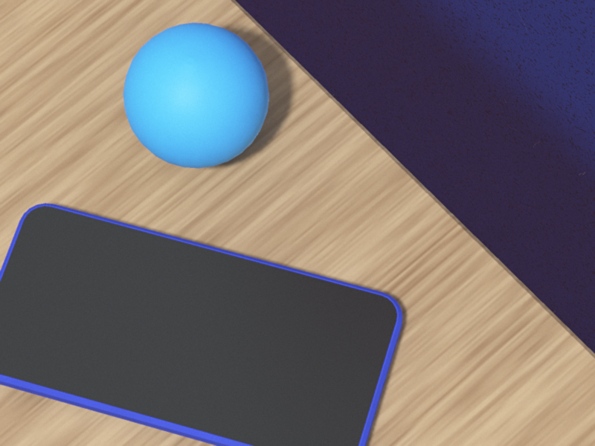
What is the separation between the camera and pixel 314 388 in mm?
795

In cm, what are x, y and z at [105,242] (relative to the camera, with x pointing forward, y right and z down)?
(82.2, -7.5, 0.8)

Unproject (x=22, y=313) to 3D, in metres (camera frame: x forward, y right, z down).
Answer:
(0.811, -0.106, 0.035)

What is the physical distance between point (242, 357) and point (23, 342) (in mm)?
84

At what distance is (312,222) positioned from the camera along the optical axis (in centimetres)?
83.1

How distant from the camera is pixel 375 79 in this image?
5.202 ft

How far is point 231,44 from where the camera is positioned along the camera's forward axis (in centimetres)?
80.7

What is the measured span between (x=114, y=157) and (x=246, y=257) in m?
0.07

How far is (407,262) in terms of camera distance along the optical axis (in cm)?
82.3

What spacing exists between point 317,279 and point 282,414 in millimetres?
56

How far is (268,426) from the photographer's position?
31.09 inches

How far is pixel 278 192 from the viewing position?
0.84m

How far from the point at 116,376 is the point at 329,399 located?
8.1cm

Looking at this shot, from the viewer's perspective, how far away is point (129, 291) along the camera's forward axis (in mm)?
813

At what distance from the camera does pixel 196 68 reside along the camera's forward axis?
796mm

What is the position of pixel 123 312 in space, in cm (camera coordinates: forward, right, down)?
(81.0, -6.7, 3.4)

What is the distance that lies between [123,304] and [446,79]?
0.69 meters

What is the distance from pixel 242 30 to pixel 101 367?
0.16 m
